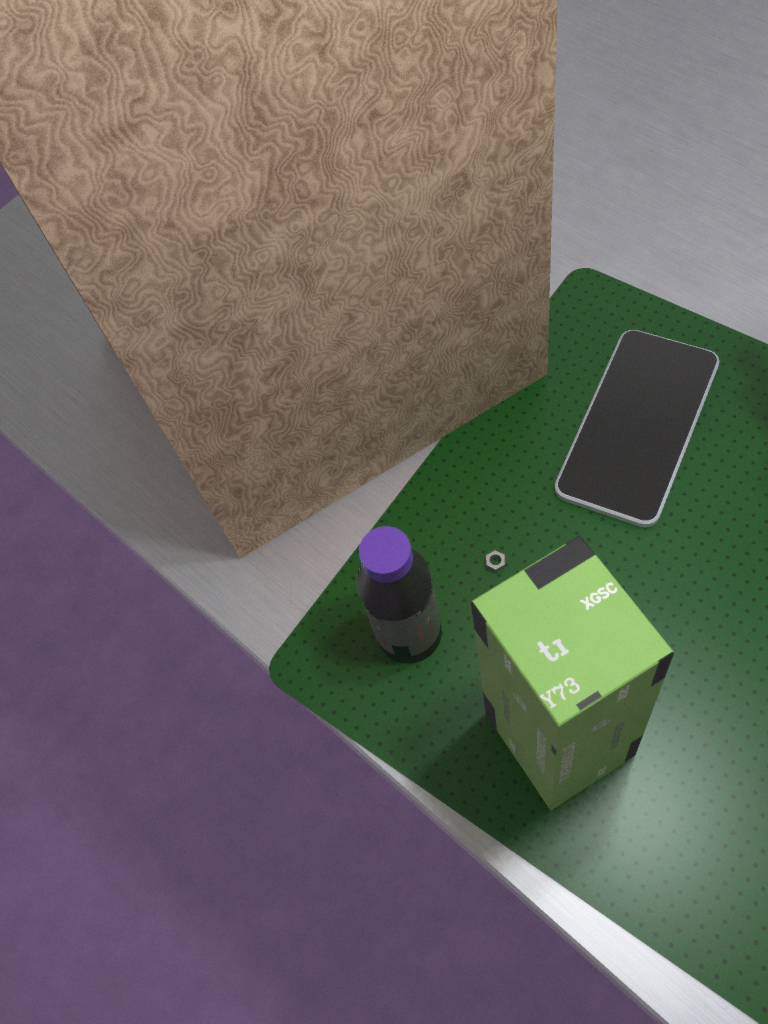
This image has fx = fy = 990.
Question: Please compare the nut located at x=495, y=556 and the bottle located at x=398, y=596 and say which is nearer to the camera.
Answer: The bottle

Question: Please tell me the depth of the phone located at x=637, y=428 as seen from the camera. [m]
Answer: Approx. 0.728 m

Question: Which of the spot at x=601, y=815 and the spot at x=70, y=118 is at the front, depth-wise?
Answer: The spot at x=70, y=118

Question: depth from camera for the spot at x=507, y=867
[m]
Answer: Approx. 0.607 m

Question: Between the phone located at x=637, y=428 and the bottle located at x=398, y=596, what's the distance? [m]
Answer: Approx. 0.254 m

